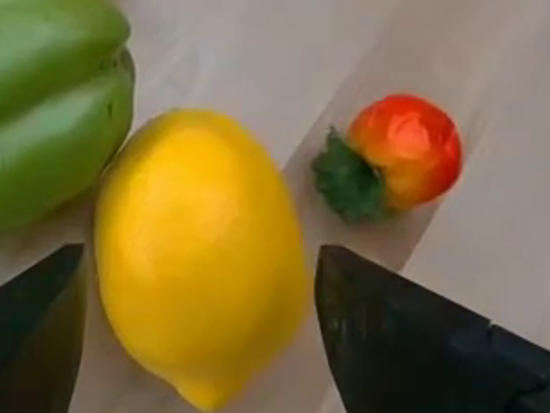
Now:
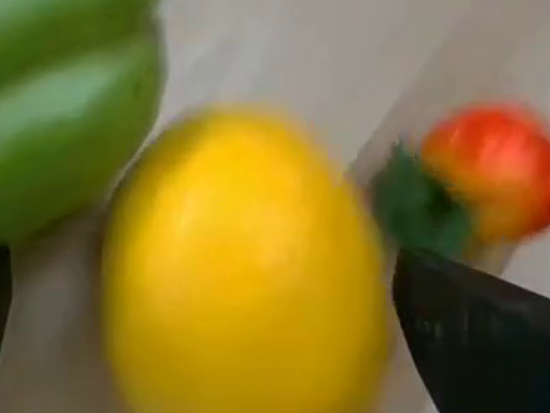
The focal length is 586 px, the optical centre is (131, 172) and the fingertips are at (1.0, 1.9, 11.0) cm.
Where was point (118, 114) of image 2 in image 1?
[97, 128]
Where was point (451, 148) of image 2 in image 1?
[369, 133]
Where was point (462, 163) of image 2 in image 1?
[377, 144]
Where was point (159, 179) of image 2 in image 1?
[134, 171]
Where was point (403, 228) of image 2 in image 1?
[337, 197]
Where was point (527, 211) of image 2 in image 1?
[425, 184]
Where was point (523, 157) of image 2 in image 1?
[421, 141]
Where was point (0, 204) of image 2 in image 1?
[19, 197]
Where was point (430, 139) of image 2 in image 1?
[354, 125]
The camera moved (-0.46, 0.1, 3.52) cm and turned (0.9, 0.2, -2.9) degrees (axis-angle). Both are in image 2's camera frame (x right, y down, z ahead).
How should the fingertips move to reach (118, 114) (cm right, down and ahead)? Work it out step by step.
Same point in image 1: (97, 128)
Lens distortion: small
Without the rotation = (97, 128) rotated by (-0.9, -0.2, 2.9) degrees = (97, 136)
Disparity in y = 136 - 114 = 22 px
Pixels from centre = 136 - 172 = -36 px
Depth = (focal length × move down - pixels from centre × move ahead) / disparity = (586 × 0.1 - (-36) × 3.52) / 22 = (58.6 - (-126.72)) / 22 = 185.32 / 22 = 8.4 cm
Right of the camera = (x - centre x) × depth / focal length = (118 - 131) × 8.4 / 586 = -0.2 cm
Down from the camera = (y - centre y) × depth / focal length = (114 - 172) × 8.4 / 586 = -0.8 cm
From the fingertips = (right, down, depth) - fingertips = (-0.2, -0.8, 8.4) - (1.0, 1.9, 11.0) = (-1.2, -2.7, -2.6) cm
Between the fingers? no
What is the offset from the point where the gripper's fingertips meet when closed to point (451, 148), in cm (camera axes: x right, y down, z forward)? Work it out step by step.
Same point in image 1: (369, 133)
Lens distortion: small
Without the rotation = (369, 133) rotated by (-0.9, -0.2, 2.9) degrees = (368, 154)
Disparity in x = 368 - 451 = -83 px
Pixels from centre = 368 - 131 = 237 px
Depth = (focal length × move right - pixels from centre × move ahead) / disparity = (586 × (-0.46) - 237 × 3.52) / (-83) = (-269.56 - 834.24) / (-83) = -1103.8 / (-83) = 13.3 cm
Right of the camera = (x - centre x) × depth / focal length = (451 - 131) × 13.3 / 586 = 7.3 cm
Down from the camera = (y - centre y) × depth / focal length = (148 - 172) × 13.3 / 586 = -0.5 cm
From the fingertips = (right, down, depth) - fingertips = (7.3, -0.5, 13.3) - (1.0, 1.9, 11.0) = (6.3, -2.4, 2.3) cm
Between the fingers? no
